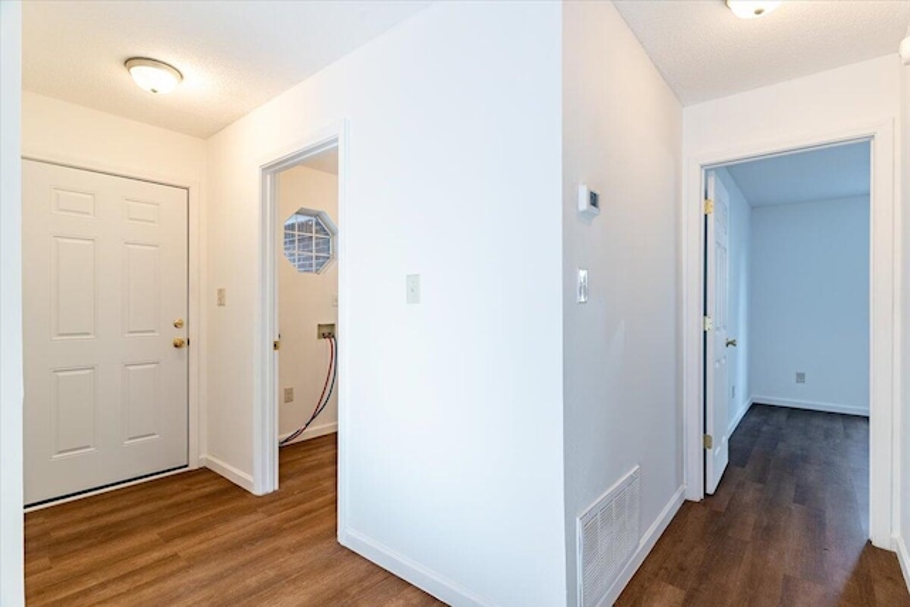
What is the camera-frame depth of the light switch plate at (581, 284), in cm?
157.5
